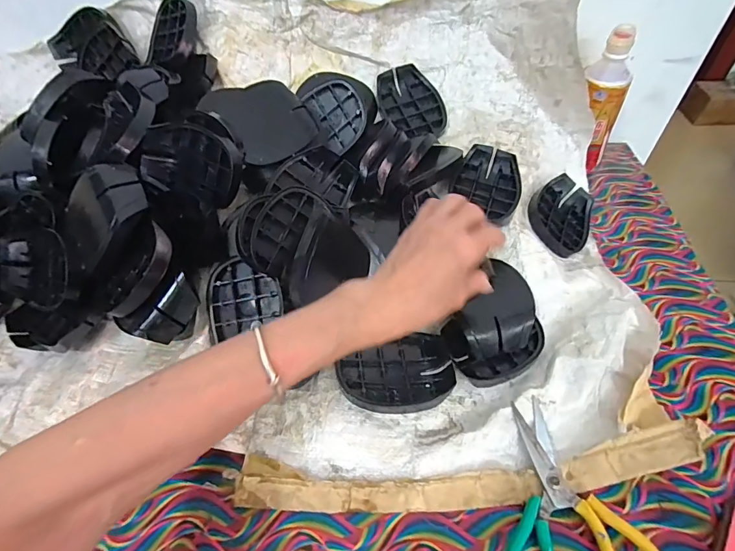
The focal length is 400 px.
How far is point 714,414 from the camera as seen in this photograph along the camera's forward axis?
15.43 inches

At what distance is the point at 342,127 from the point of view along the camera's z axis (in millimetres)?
535

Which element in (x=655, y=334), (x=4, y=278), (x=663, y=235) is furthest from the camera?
(x=663, y=235)

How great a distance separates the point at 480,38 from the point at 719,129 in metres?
2.300

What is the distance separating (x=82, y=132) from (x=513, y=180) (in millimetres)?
538

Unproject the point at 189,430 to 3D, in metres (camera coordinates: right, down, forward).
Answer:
(-0.103, 0.090, 0.232)

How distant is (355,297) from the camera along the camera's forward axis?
0.300 meters

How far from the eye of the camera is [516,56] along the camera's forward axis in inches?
23.03

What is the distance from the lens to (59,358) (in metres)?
0.460

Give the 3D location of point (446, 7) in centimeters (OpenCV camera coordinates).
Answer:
(11.4, -38.5, 57.6)

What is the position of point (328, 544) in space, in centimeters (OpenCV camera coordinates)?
(-3.2, 22.2, 33.1)

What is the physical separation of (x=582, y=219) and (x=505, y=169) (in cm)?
13.3

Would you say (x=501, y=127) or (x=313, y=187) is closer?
(x=313, y=187)

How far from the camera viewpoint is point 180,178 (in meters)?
0.460

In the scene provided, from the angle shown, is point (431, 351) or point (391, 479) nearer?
point (391, 479)

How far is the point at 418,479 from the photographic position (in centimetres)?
35.2

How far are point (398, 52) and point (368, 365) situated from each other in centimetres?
46.7

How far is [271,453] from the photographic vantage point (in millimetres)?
375

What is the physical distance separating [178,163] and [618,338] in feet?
1.669

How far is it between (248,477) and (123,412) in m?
0.166

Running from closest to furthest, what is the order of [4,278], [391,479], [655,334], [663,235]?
[391,479]
[655,334]
[4,278]
[663,235]

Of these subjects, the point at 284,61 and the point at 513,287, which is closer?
the point at 513,287

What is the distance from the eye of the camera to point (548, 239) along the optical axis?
1.648 ft
